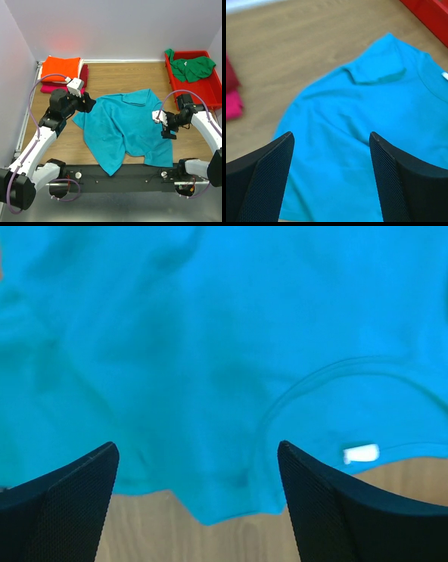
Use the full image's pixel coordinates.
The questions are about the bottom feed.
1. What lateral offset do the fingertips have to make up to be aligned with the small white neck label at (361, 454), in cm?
right 12.9cm
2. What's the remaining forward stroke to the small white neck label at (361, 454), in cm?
4.2cm
